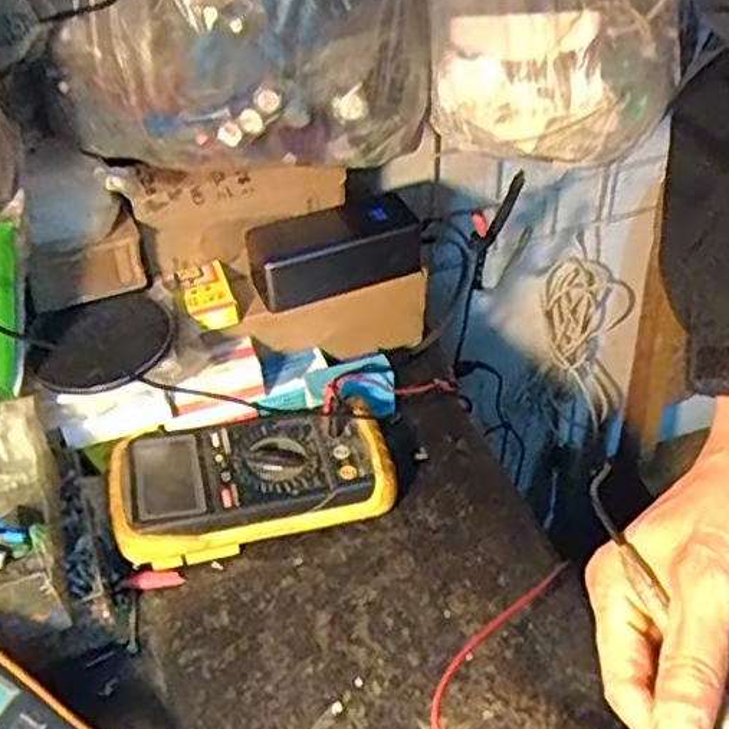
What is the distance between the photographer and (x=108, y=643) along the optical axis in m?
0.540

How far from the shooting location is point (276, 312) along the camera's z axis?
0.652 m

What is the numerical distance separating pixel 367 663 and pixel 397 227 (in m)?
0.313

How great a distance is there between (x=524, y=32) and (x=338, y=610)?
0.370m

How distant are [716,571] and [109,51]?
0.407 metres

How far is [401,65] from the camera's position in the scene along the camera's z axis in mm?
494

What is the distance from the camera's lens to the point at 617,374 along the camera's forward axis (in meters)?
1.045

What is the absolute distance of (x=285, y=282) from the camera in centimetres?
63.3

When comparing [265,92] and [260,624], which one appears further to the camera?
[260,624]

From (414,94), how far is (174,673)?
15.01 inches

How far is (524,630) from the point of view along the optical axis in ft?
1.739

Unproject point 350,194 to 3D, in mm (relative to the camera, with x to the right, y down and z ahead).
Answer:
(-11, -133, 660)

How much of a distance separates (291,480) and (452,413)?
152 millimetres

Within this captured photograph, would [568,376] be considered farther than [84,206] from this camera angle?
Yes

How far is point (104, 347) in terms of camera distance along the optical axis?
1.884ft

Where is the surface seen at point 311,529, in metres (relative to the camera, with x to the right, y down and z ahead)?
(-0.036, 0.113, 0.581)

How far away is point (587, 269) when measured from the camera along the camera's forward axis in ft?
3.063

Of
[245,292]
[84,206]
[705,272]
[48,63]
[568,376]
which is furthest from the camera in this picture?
[568,376]

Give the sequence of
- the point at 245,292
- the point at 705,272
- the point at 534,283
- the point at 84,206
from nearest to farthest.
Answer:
the point at 705,272
the point at 84,206
the point at 245,292
the point at 534,283

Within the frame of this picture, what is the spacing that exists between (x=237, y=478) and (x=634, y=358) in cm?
61.2

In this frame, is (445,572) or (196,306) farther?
(196,306)

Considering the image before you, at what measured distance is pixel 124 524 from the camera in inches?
21.67

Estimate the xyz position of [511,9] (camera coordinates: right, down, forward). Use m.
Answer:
(0.084, -0.204, 0.484)
